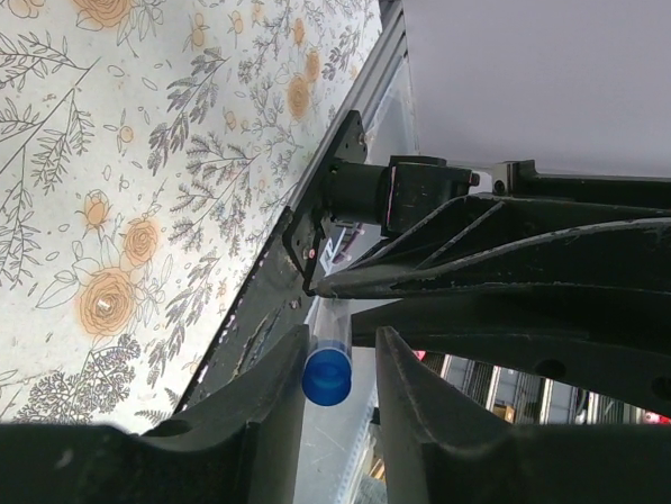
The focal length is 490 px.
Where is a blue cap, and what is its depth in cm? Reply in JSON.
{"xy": [325, 379], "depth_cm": 12.7}
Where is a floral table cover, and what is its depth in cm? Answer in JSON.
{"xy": [100, 122], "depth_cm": 25.8}
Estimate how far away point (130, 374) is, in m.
0.308
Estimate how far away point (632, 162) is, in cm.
74.7
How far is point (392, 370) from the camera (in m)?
0.103
